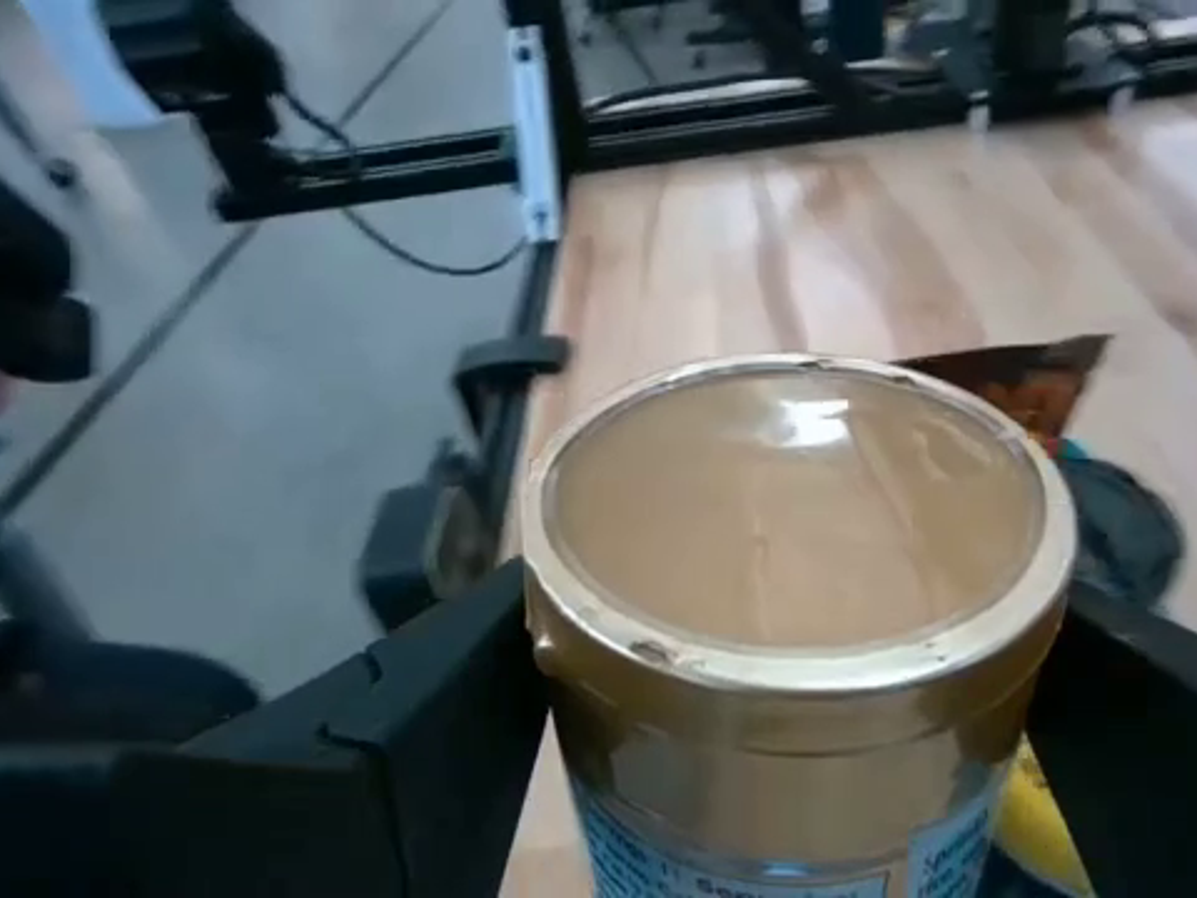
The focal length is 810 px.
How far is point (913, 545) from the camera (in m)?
0.08
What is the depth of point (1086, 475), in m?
0.18
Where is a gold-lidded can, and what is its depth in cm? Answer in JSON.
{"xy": [799, 515], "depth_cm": 8.9}
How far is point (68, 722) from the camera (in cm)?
59.0
